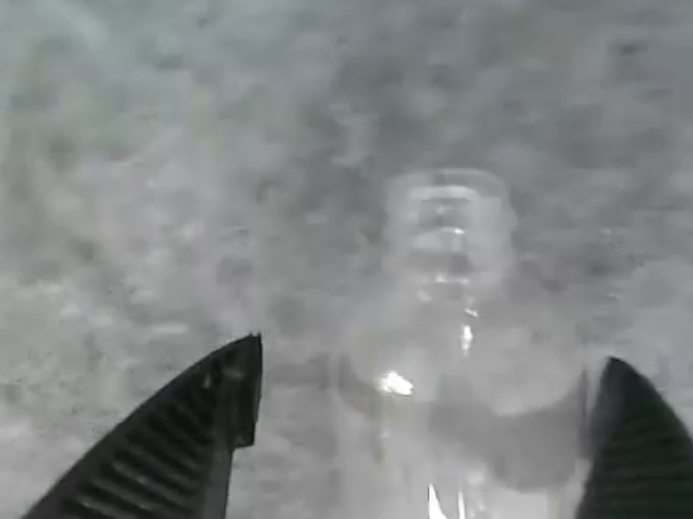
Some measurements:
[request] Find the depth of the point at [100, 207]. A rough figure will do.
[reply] Estimated at 127 millimetres.
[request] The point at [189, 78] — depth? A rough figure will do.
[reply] I'd say 121 millimetres.
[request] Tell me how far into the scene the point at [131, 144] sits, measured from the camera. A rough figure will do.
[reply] About 125 millimetres.
